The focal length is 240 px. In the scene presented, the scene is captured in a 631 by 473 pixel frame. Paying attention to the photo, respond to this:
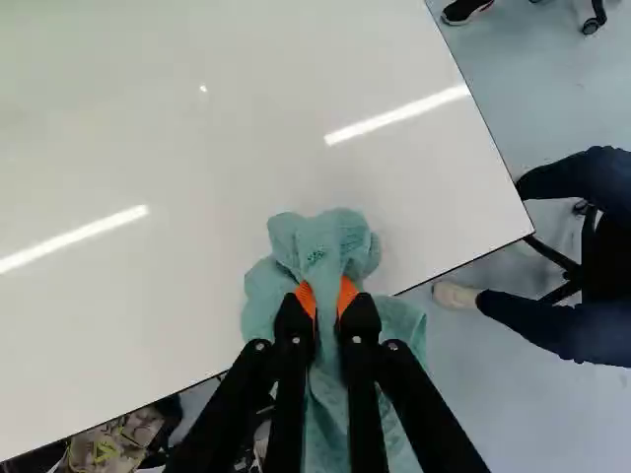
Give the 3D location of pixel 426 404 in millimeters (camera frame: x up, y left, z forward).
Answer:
(-65, -42, 95)

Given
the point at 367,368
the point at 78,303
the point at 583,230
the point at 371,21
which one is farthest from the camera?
the point at 583,230

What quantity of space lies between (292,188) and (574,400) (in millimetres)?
1684

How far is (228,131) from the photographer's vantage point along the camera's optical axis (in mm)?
296

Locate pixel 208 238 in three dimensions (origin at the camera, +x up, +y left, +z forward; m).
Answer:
(0.008, 0.140, 0.287)

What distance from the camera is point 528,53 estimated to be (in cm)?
119.1

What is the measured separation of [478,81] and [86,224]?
160.4 cm

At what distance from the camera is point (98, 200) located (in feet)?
0.925

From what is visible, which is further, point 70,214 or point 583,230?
point 583,230

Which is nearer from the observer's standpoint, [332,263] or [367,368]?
[367,368]

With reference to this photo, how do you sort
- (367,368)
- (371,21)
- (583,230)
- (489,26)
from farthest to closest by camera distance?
(489,26) > (583,230) > (371,21) > (367,368)

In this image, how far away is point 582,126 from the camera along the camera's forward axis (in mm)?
1178

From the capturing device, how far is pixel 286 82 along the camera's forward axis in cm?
30.3

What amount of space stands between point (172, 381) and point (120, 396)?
62mm

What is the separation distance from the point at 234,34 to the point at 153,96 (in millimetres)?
131

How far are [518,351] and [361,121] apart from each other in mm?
1329

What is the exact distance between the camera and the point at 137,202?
0.933 feet

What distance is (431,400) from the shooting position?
3.82 inches

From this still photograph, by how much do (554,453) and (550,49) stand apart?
2.051m

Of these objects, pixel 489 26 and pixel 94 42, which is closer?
pixel 94 42

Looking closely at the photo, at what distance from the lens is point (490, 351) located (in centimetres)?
108.1

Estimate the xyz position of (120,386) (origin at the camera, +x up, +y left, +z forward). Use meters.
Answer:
(-0.164, 0.237, 0.270)

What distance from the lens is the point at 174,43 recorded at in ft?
0.978
